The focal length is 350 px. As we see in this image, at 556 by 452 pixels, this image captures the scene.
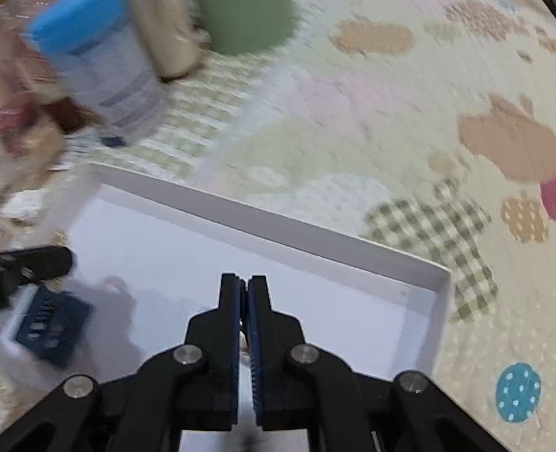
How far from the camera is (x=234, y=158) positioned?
321mm

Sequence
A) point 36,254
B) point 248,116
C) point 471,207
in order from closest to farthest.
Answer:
point 36,254 < point 471,207 < point 248,116

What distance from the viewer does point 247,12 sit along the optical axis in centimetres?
37.2

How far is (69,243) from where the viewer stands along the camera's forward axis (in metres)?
0.296

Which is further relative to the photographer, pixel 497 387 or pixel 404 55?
pixel 404 55

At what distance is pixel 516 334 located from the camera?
0.641 ft

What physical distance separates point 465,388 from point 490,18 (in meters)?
0.516

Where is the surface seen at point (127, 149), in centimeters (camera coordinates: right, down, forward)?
(-16.8, -8.4, 35.8)

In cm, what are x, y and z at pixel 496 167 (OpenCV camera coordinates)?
(19.9, -4.7, 26.7)

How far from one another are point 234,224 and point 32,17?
0.340 metres

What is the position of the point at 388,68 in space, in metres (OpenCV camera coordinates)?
(0.132, -0.176, 0.360)

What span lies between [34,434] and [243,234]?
0.228m

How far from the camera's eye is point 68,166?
0.364 m

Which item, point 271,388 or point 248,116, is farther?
point 248,116

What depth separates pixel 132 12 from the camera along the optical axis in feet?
0.999

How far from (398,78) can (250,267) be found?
0.264m

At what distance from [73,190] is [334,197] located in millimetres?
248

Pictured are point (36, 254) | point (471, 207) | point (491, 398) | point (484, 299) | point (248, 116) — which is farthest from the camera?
point (248, 116)

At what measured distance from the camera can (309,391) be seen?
7.6 cm

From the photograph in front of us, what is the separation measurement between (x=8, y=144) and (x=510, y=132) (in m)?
0.562

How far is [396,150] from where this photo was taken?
0.968ft

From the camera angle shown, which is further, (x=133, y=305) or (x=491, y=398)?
(x=133, y=305)

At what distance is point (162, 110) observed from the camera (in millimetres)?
368
